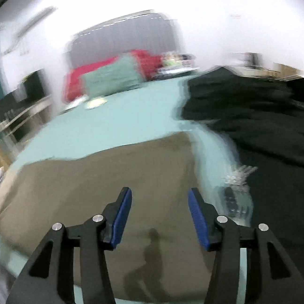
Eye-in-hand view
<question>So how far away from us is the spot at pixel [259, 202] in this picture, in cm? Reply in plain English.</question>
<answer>The distance between the lens and the spot at pixel [259, 202] is 15.9 cm.</answer>
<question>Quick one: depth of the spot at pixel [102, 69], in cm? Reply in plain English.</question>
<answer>The range from the camera to the spot at pixel [102, 69] is 107.1 cm.</answer>
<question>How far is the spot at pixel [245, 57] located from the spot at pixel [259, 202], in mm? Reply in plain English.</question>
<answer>In the real scene, the spot at pixel [245, 57] and the spot at pixel [259, 202] are separated by 2033 mm, point to point.</answer>
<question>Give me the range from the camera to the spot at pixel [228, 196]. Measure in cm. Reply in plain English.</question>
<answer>Seen from the camera, the spot at pixel [228, 196] lies at a depth of 21.2 cm.</answer>
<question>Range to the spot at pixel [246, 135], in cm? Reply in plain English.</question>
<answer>The camera sees the spot at pixel [246, 135] at a depth of 23.4 cm.</answer>
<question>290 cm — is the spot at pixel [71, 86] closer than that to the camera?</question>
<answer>Yes</answer>
